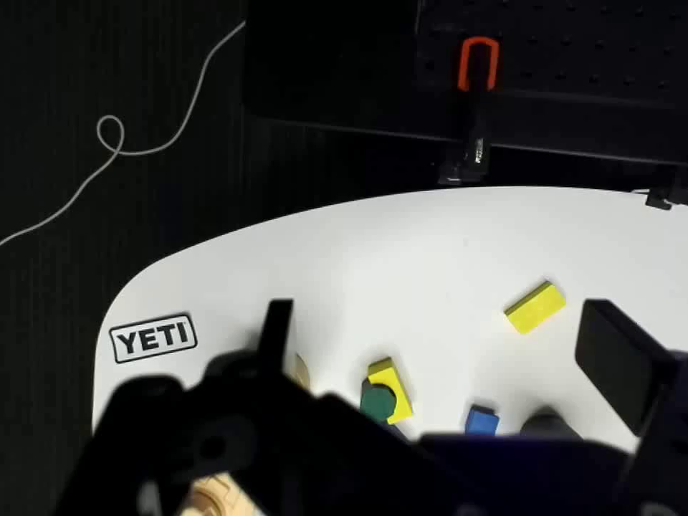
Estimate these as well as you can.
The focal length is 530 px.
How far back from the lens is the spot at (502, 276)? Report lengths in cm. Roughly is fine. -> Depth: 59 centimetres.
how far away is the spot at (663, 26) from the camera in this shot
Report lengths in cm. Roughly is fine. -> That's 48 centimetres.
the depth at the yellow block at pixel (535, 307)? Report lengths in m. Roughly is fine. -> I'd say 0.58 metres.
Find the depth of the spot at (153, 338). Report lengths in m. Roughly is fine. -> 0.63 metres, roughly.
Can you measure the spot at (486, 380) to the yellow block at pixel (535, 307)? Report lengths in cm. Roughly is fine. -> Roughly 10 centimetres.
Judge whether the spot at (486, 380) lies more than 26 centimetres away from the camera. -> yes
